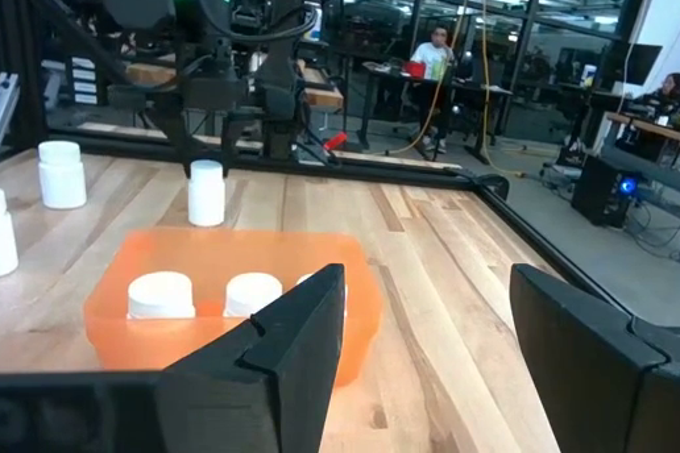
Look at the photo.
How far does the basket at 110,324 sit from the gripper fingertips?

Close to 22.3 centimetres.

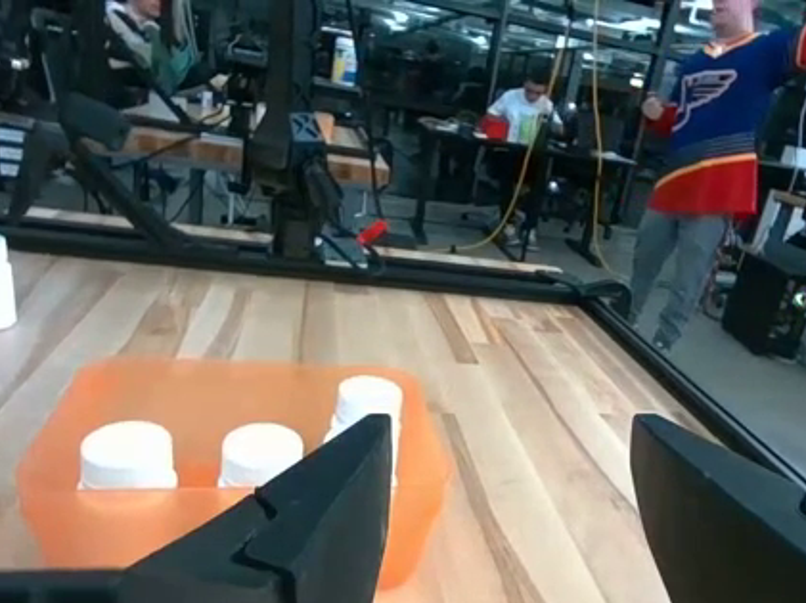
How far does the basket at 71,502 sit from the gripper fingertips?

Close to 21.9 centimetres.

